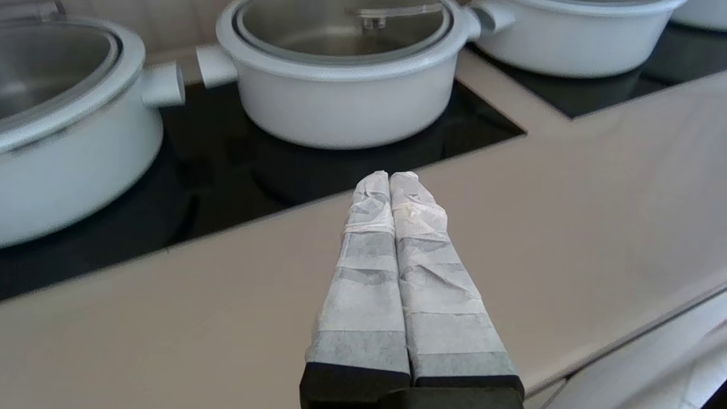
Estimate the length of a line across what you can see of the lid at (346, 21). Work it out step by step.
Actual size ≈ 28.2 cm
Endpoints: (234, 21), (451, 21)
Apparent size = 451 - 234 = 217 px
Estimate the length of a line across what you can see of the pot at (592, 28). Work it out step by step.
Actual size ≈ 27.9 cm
Endpoints: (489, 28), (664, 28)
Apparent size = 664 - 489 = 175 px
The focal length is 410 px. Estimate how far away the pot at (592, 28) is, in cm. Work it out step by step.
Depth = focal length · actual size / apparent size = 410 · 27.9 / 175 = 65.4 cm
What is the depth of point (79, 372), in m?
0.332
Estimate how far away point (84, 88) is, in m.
0.399
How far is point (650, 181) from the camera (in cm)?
50.5
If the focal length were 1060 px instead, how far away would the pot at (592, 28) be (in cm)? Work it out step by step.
Depth = focal length · actual size / apparent size = 1060 · 27.9 / 175 = 169.0 cm
